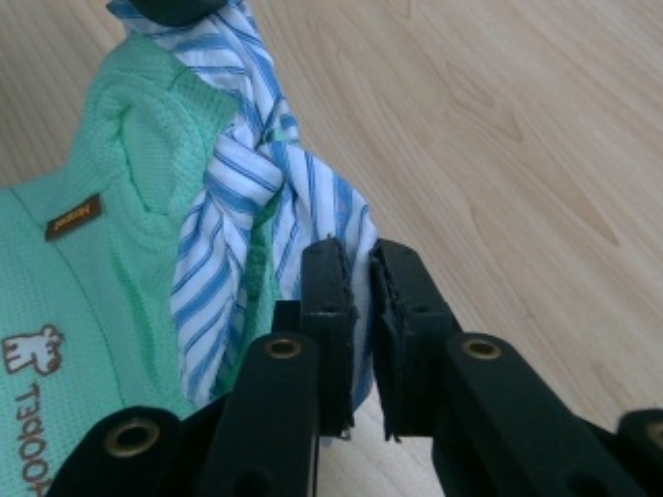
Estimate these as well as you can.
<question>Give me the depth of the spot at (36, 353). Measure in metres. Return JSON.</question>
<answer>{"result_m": 0.184}</answer>
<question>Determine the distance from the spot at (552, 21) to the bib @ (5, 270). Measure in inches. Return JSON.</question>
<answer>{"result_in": 12.8}</answer>
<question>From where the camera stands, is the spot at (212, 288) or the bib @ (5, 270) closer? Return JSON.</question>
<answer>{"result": "spot at (212, 288)"}</answer>
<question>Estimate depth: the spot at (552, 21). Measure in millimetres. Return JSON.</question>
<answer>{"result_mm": 273}</answer>
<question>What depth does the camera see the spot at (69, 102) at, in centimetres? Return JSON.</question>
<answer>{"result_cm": 22.8}</answer>
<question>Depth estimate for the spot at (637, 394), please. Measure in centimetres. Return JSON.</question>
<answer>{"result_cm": 20.1}</answer>
